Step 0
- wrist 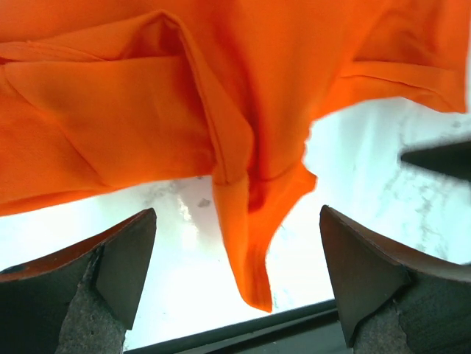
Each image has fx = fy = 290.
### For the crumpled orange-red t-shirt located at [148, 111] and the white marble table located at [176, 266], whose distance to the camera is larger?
white marble table

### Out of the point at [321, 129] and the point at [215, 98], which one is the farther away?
point at [321, 129]

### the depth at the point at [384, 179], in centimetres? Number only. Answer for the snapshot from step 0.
33.5

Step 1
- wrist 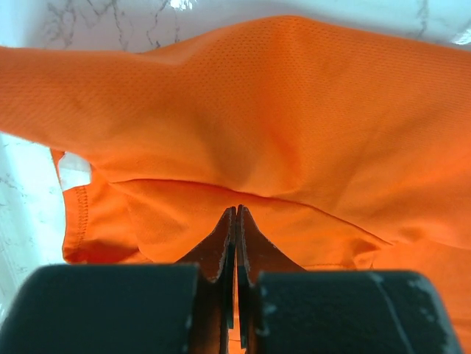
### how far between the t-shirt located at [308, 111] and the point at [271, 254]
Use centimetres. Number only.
8.2

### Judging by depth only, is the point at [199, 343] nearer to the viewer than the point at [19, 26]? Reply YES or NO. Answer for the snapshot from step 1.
YES

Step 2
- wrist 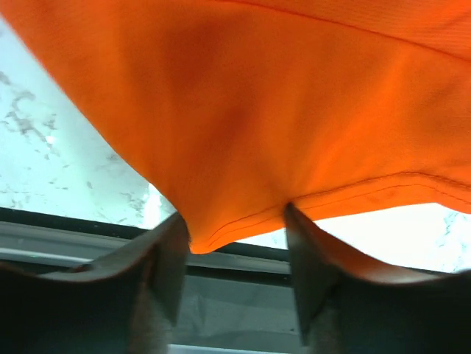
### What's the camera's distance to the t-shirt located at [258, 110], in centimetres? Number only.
11.0

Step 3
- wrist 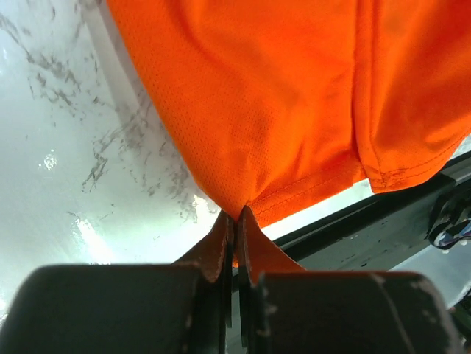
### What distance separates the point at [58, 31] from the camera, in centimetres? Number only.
9.3

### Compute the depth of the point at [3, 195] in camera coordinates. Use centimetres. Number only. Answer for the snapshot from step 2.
14.2

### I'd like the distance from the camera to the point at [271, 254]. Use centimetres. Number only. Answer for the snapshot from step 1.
8.6

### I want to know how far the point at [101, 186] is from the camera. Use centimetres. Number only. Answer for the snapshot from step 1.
17.2

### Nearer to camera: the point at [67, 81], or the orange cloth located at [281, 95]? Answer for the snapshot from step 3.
point at [67, 81]

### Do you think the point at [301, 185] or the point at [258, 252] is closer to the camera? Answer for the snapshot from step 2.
point at [301, 185]

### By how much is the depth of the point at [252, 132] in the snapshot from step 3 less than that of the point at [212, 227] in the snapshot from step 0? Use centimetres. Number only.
11.6

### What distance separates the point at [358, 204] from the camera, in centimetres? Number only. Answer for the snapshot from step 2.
14.2

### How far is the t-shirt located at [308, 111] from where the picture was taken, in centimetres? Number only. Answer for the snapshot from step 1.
14.1

